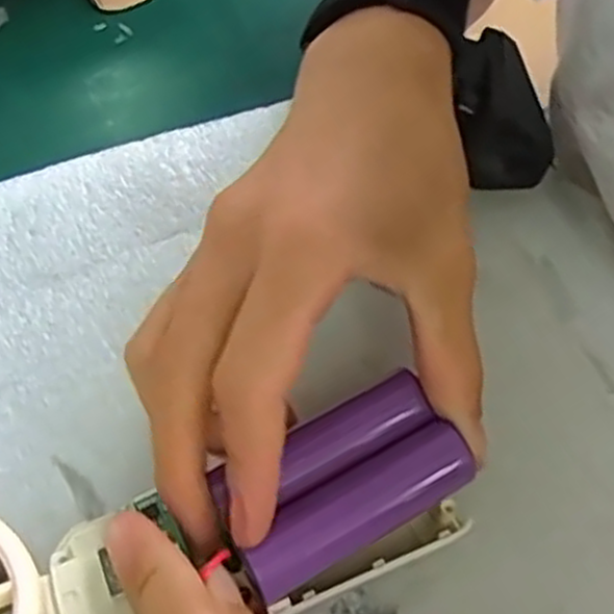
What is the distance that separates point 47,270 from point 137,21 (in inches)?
6.25

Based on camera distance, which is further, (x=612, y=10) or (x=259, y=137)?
(x=259, y=137)

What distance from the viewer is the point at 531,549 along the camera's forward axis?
239 mm

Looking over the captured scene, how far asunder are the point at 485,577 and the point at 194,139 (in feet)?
0.618

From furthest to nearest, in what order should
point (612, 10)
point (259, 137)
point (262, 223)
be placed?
1. point (259, 137)
2. point (612, 10)
3. point (262, 223)

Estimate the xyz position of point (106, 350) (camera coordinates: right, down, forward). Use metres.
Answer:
(-0.067, 0.014, 0.272)

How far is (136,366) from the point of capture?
21.9 centimetres

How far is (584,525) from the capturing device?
0.243 metres

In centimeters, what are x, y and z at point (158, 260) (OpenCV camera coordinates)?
(-5.4, -1.8, 29.2)

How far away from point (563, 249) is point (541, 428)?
68mm

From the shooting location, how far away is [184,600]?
182mm

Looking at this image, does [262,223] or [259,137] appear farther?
[259,137]

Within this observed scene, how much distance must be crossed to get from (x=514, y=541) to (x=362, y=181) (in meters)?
0.111

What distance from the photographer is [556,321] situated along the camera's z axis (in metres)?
0.275

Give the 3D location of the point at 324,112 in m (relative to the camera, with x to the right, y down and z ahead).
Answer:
(0.005, -0.057, 0.230)

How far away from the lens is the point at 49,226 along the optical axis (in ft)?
0.979

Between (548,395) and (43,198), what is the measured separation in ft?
0.639

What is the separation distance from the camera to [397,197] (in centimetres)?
21.5

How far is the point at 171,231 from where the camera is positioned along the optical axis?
0.978ft

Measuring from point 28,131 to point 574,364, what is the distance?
0.860 ft

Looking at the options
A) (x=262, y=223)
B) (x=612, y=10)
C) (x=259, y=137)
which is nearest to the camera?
(x=262, y=223)

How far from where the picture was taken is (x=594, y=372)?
266mm
